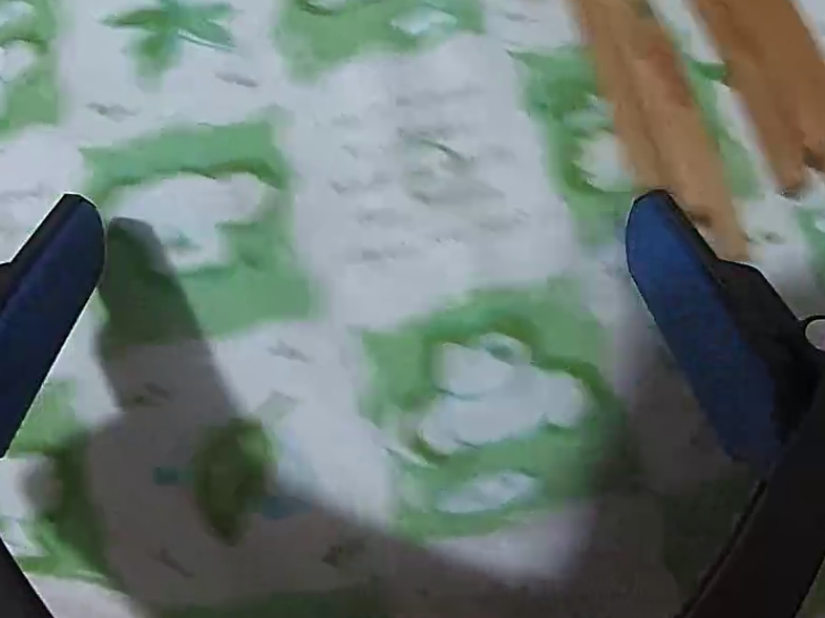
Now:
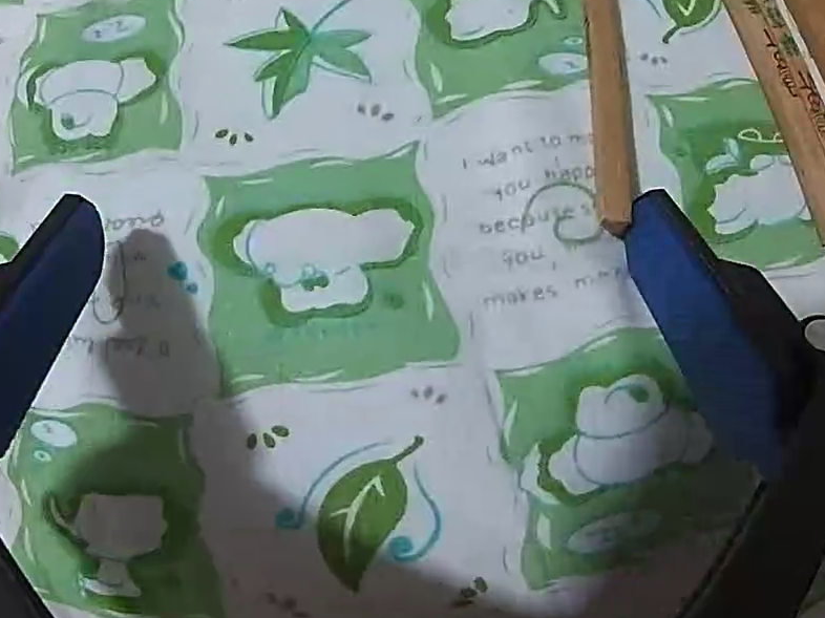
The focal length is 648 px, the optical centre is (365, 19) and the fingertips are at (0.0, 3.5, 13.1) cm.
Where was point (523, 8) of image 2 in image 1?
out of view
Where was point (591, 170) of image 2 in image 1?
[448, 128]
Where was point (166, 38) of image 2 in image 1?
[47, 20]
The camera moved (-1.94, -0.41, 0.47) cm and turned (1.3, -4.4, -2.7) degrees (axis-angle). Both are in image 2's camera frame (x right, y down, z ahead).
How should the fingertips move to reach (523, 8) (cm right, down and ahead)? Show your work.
Match in image 1: out of view, so can't triangulate
Depth: about 14.1 cm
Right of the camera = (x - centre x) * depth / focal length = (523 - 365) * 14.1 / 648 = 3.4 cm
Down from the camera = (y - centre y) * depth / focal length = (8 - 19) * 14.1 / 648 = -0.2 cm
Offset = (right, down, depth) - fingertips = (3.4, -0.2, 14.1) - (0.0, 3.5, 13.1) = (3.4, -3.7, 1.0) cm
If I closed now, would that point be between the fingertips? no
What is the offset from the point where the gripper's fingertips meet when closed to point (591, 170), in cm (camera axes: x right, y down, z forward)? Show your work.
Match in image 1: (448, 128)
Lens distortion: too large to triangulate
Depth: about 11.8 cm
Right of the camera: about 4.4 cm
Down from the camera: about 2.9 cm
Offset = (right, down, depth) - fingertips = (4.4, 2.9, 11.8) - (0.0, 3.5, 13.1) = (4.4, -0.6, -1.3) cm
If I closed now, would that point be between the fingertips? maybe
